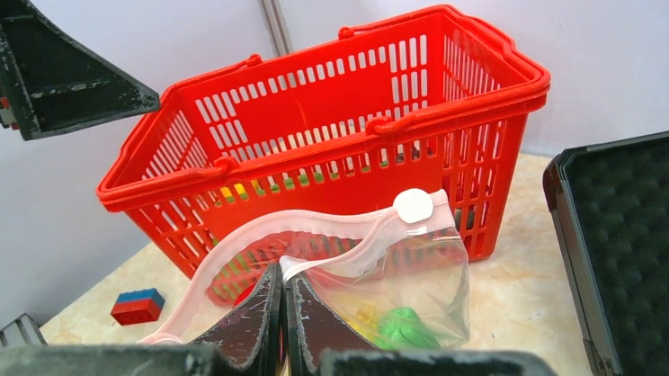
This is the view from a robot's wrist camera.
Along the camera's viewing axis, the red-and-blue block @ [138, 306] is 57.1cm out.
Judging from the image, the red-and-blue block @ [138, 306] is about 7.6cm long.
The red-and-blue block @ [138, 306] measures 4.6cm across.
